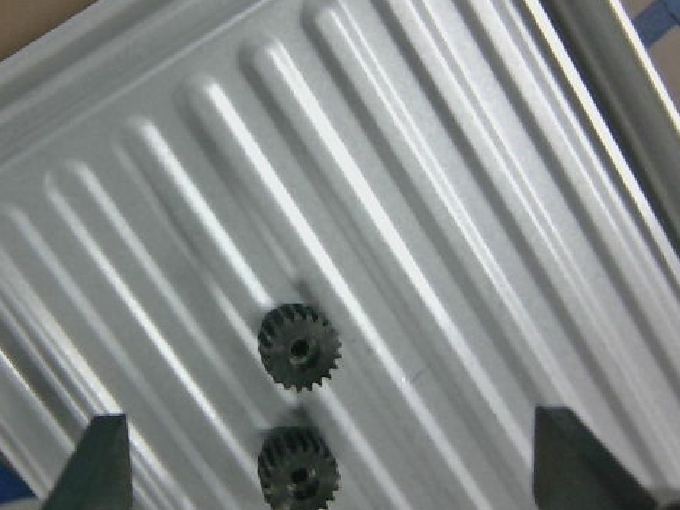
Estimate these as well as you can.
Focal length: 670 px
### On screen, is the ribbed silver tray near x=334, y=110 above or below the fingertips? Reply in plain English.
The ribbed silver tray near x=334, y=110 appears above the fingertips in the picture.

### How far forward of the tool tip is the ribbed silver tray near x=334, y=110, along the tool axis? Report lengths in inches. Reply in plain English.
The approach-axis offset between the TCP and the ribbed silver tray near x=334, y=110 is 1.3 inches.

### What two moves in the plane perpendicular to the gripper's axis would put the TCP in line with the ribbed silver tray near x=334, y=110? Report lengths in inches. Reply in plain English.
The in-plane displacement from the gripper axis to the ribbed silver tray near x=334, y=110 amounts to 0.1 inches right and 2.9 inches up.

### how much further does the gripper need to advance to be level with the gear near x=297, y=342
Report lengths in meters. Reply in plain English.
For the fingertips to be even with the gear near x=297, y=342, the arm must advance 0.022 meters.

